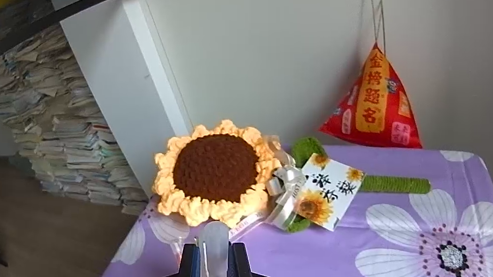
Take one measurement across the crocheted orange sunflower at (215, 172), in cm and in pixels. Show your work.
True size ≈ 18.0 cm
Opposite edges: (158, 170), (271, 175)
Size in pixels = √((271 − 158)² + (175 − 170)²) = 113 px
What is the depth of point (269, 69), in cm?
63.9
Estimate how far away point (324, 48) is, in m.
0.56
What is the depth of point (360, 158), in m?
0.44
